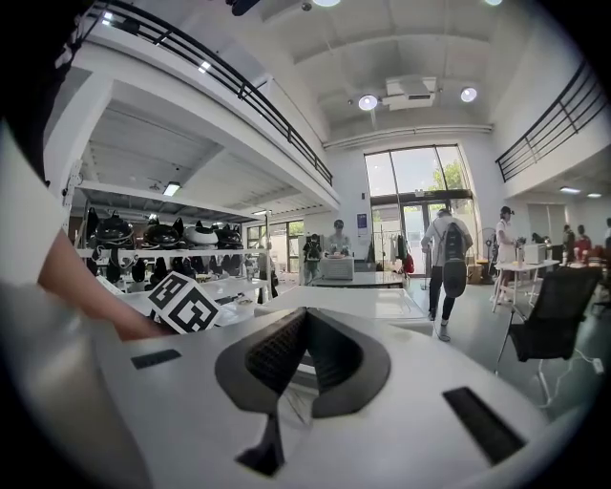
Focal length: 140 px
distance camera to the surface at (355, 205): 4.69 m
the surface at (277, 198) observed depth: 3.82 m
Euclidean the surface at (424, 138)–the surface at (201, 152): 6.41 m
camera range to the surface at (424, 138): 3.55 m
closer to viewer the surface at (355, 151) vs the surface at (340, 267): the surface at (340, 267)
